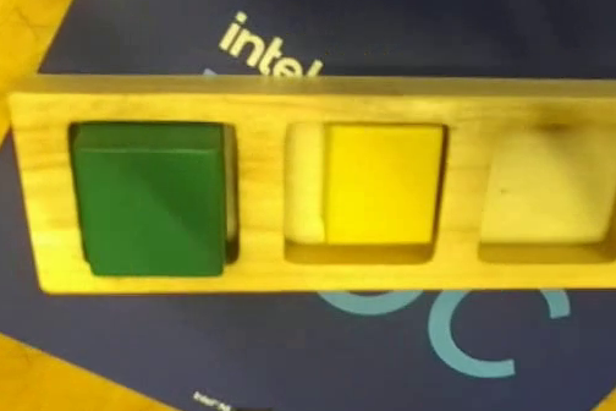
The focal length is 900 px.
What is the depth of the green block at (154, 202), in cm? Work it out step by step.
Real size ≈ 3.7 cm
Edge pixels: (154, 121), (154, 277)
Size in the image = 277 - 121 = 156 px
Distance from the camera = focal length * real size / size in the image = 900 * 3.7 / 156 = 21.3 cm
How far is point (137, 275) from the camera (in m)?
0.22
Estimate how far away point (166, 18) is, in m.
0.21
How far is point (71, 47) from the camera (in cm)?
20.9
